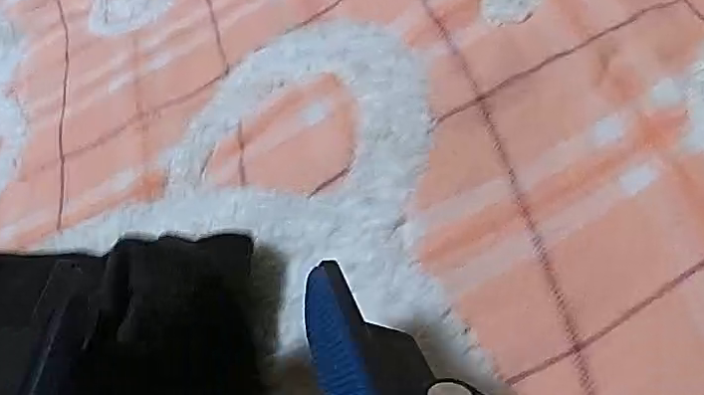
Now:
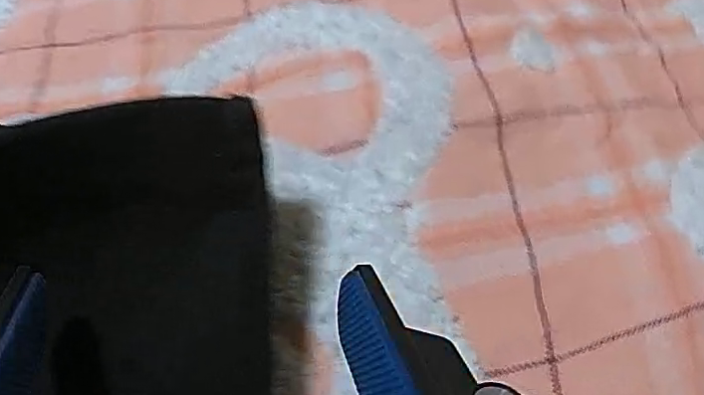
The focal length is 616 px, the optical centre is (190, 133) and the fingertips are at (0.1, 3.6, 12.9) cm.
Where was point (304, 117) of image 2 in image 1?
[291, 161]
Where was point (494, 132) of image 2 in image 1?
[480, 112]
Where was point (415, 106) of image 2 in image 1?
[393, 115]
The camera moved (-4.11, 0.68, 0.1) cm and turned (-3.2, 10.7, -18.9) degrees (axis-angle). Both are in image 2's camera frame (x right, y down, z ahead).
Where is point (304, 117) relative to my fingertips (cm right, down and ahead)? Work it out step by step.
Match in image 1: (291, 161)
Lens distortion: small
Without the rotation = (291, 161) rotated by (3.2, -10.7, 18.9) degrees = (168, 139)
Shift in x = 168 - 304 = -136 px
Pixels from centre = 168 - 190 = -22 px
Depth = (focal length · move right - pixels from centre · move ahead) / shift = (616 · (-4.11) - (-22) · 0.1) / (-136) = (-2531.76 - (-2.2)) / (-136) = -2529.56 / (-136) = 18.6 cm
Right of the camera = (x - centre x) · depth / focal length = (304 - 190) · 18.6 / 616 = 3.4 cm
Down from the camera = (y - centre y) · depth / focal length = (117 - 133) · 18.6 / 616 = -0.5 cm
From the fingertips = (right, down, depth) - fingertips = (3.4, -0.5, 18.6) - (0.1, 3.6, 12.9) = (3.3, -4.1, 5.7) cm
Is that point where the fingertips would close? no
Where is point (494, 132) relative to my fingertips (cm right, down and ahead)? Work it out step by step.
Match in image 1: (480, 112)
Lens distortion: significant, but it mostly cancels in the depth
Without the rotation = (480, 112) rotated by (3.2, -10.7, 18.9) degrees = (348, 151)
Shift in x = 348 - 494 = -146 px
Pixels from centre = 348 - 190 = 158 px
Depth = (focal length · move right - pixels from centre · move ahead) / shift = (616 · (-4.11) - 158 · 0.1) / (-146) = (-2531.76 - 15.8) / (-146) = -2547.56 / (-146) = 17.4 cm
Right of the camera ≈ 9.4 cm
Down from the camera ≈ 0.0 cm
From the fingertips = (right, down, depth) - fingertips = (9.4, 0.0, 17.4) - (0.1, 3.6, 12.9) = (9.3, -3.6, 4.5) cm
Is that point where the fingertips would close? no
